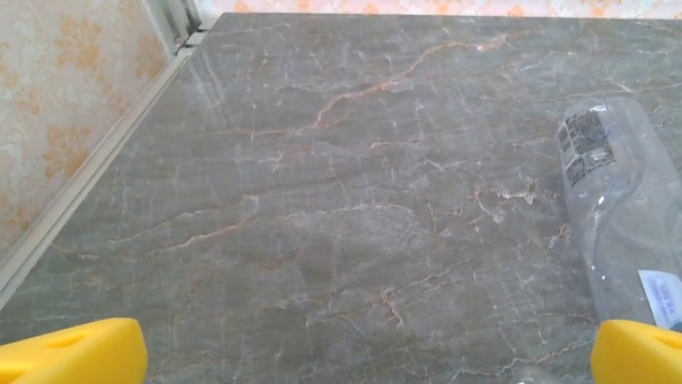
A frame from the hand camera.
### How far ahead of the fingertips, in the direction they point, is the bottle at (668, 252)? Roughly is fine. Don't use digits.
Nine centimetres.

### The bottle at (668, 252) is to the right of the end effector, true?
Yes.

